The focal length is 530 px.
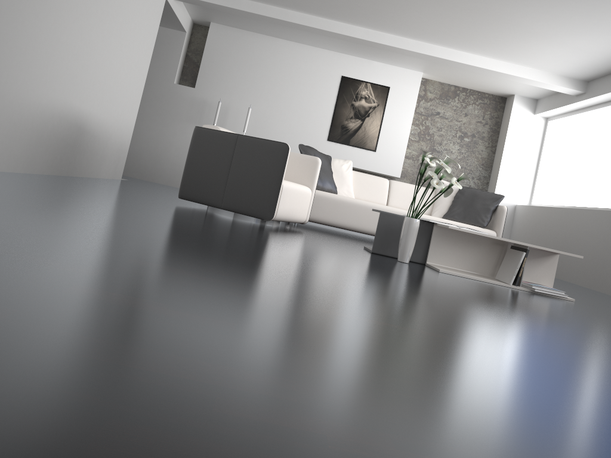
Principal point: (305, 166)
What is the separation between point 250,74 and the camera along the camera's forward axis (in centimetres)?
779

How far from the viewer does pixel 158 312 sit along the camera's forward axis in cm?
107

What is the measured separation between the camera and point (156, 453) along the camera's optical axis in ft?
1.80

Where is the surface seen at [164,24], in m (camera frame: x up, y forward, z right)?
(2.05, 7.61, -2.04)

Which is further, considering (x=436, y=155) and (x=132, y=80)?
(x=436, y=155)

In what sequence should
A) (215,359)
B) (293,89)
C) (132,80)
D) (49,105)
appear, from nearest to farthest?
(215,359), (49,105), (132,80), (293,89)

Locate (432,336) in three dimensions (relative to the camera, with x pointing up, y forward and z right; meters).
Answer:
(-0.47, 1.43, 0.35)

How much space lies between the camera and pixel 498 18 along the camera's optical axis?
5360mm

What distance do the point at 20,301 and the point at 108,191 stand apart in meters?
3.17

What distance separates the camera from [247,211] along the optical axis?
4.05 metres

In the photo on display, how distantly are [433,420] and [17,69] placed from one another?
3.53 m

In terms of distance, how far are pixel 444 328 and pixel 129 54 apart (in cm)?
487

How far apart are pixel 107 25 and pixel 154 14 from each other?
139cm

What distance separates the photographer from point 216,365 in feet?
2.77

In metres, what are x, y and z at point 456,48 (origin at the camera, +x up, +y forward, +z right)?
(1.46, 6.52, 1.87)

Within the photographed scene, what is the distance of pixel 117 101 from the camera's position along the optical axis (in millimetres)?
5494

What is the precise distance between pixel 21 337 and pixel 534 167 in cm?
814

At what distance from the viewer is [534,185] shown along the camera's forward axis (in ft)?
25.8

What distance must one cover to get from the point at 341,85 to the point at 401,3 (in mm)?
2396

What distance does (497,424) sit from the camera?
86 cm

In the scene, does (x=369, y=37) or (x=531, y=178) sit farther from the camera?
(x=531, y=178)

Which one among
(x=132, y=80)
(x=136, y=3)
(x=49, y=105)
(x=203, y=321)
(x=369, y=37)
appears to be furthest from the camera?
(x=369, y=37)

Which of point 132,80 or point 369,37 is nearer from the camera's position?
point 132,80
